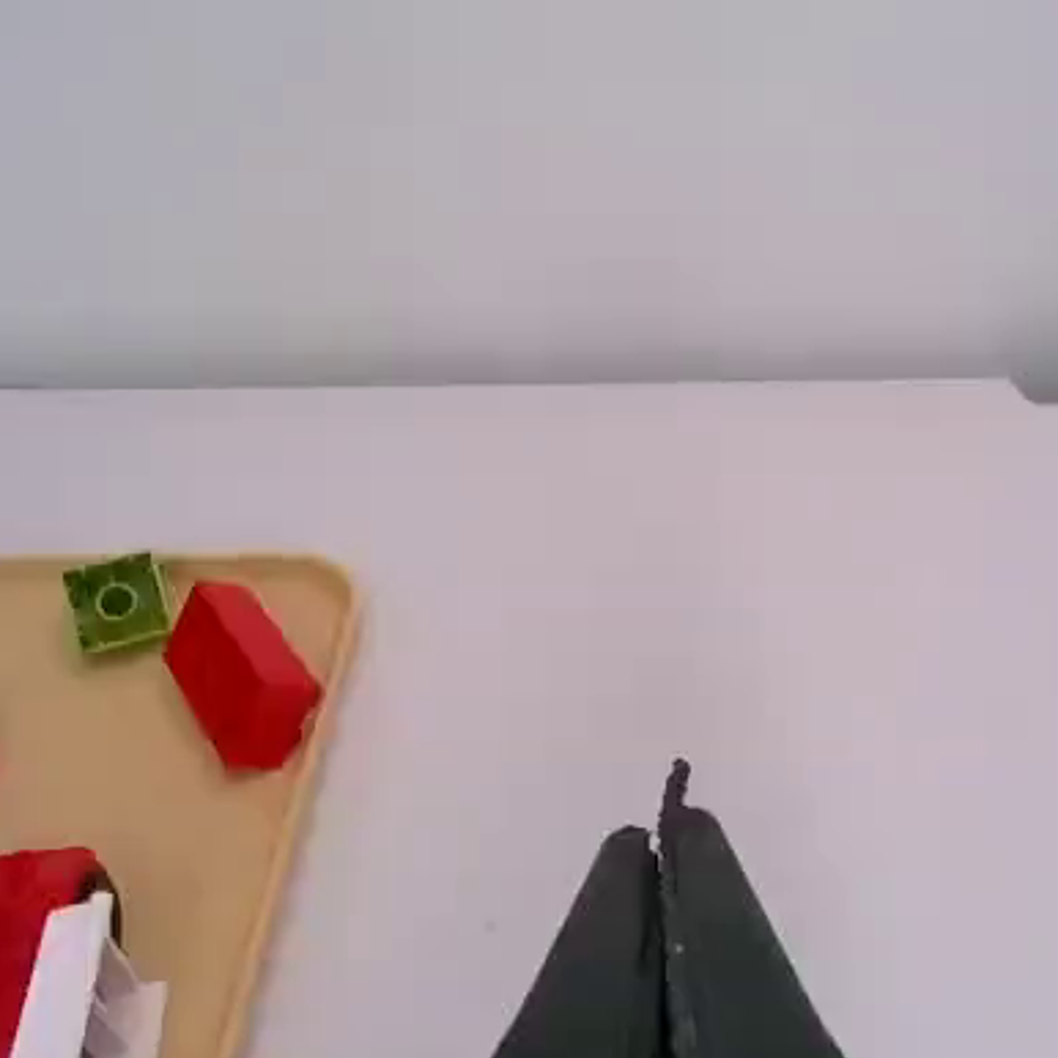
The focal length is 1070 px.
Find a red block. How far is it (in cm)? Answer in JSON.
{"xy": [253, 694], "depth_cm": 33.0}
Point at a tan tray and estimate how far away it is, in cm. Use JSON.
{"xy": [105, 766], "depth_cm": 34.0}
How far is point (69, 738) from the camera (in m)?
0.349
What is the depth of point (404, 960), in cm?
28.9
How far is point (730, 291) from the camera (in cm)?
57.5
